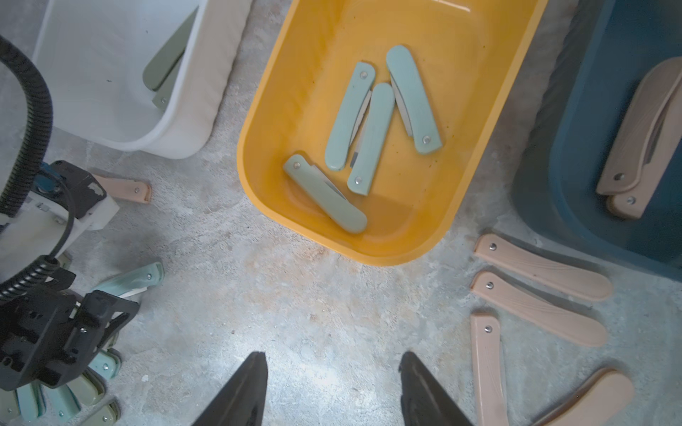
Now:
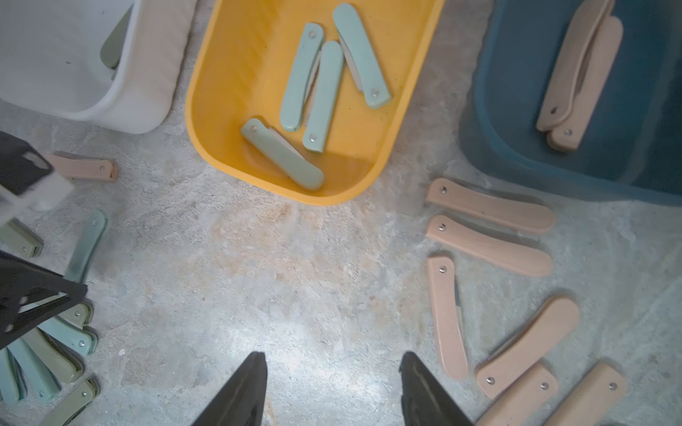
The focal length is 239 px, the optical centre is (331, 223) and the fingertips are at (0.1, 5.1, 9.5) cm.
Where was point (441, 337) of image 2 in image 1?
[483, 399]
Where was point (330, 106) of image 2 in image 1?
[378, 149]
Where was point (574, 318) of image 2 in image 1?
[627, 395]
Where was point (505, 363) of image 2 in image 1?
out of view
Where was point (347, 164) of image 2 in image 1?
[392, 209]
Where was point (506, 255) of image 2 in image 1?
[556, 321]
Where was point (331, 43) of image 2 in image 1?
[382, 84]
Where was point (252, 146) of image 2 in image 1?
[293, 182]
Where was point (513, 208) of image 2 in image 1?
[566, 274]
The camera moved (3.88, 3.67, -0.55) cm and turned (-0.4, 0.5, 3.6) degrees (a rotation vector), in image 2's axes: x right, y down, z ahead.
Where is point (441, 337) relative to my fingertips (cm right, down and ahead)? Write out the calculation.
Same point in image 1: (483, 399)
Lens distortion: small
With the camera's turn undone = (483, 399) rotated by (0.4, -0.5, -3.6) degrees = (490, 386)
Parallax in x = 490 - 441 = 49 px
Pixels from centre = 490 - 331 = 159 px
Depth = (focal length · move right - pixels from centre · move ahead) / parallax = (239 · 3.88 - 159 · (-0.55)) / 49 = (927.32 - (-87.45)) / 49 = 1014.77 / 49 = 20.7 cm
Right of the camera ≈ 9.5 cm
Down from the camera ≈ 9.1 cm
From the fingertips = (right, down, depth) - fingertips = (9.5, 9.1, 20.7) - (0.1, 5.1, 9.5) = (9.4, 4.0, 11.2) cm
Is that point where the fingertips would close? no
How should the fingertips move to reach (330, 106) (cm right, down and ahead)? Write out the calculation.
Same point in image 1: (378, 149)
Lens distortion: small
With the camera's turn undone = (378, 149) rotated by (0.4, -0.5, -3.6) degrees = (371, 145)
Parallax in x = 371 - 330 = 41 px
Pixels from centre = 371 - 331 = 40 px
Depth = (focal length · move right - pixels from centre · move ahead) / parallax = (239 · 3.88 - 40 · (-0.55)) / 41 = (927.32 - (-22)) / 41 = 949.32 / 41 = 23.2 cm
Right of the camera ≈ -0.1 cm
Down from the camera ≈ -10.6 cm
From the fingertips = (right, down, depth) - fingertips = (-0.1, -10.6, 23.2) - (0.1, 5.1, 9.5) = (-0.2, -15.7, 13.7) cm
Is that point where the fingertips would close? no
